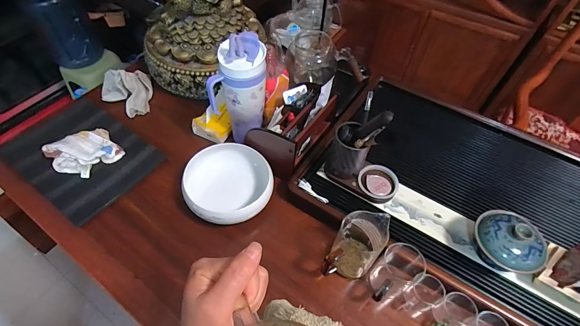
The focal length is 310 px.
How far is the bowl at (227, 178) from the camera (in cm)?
67.2
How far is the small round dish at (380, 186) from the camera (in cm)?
66.6
